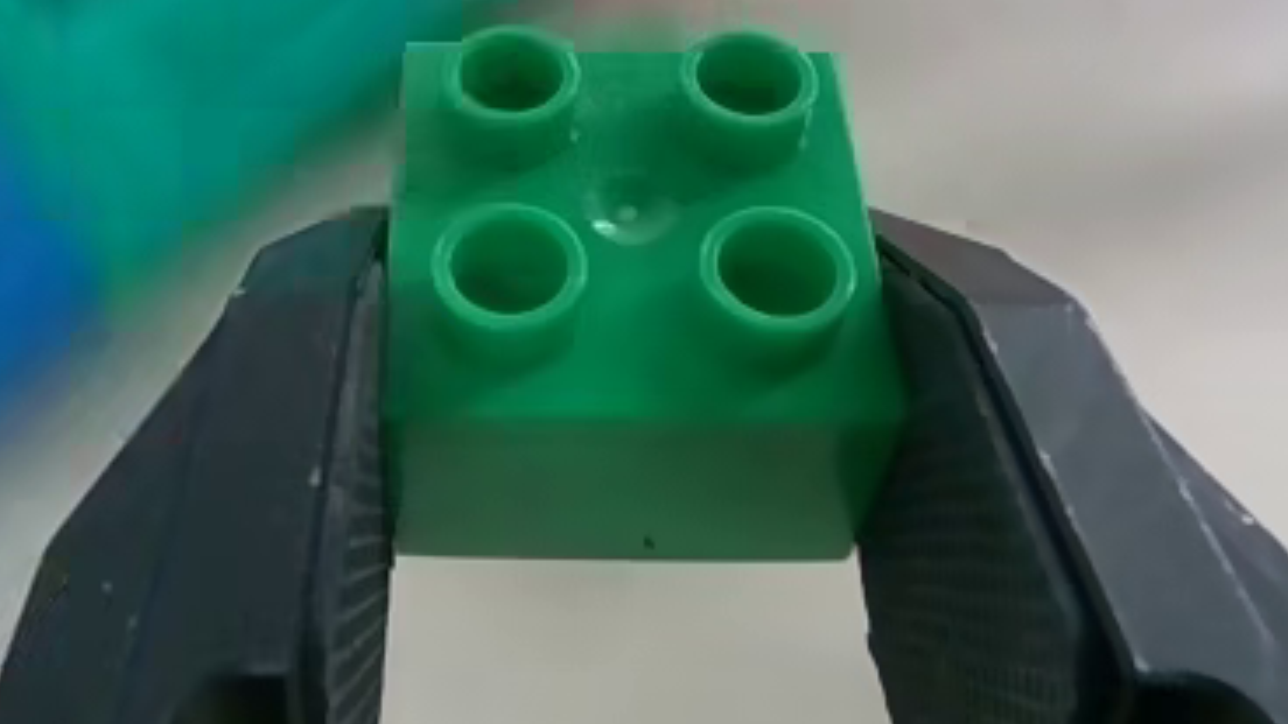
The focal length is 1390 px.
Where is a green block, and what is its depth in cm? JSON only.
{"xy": [624, 302], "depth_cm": 8.9}
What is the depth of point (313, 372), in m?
0.076
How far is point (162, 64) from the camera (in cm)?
14.2
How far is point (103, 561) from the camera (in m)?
0.066
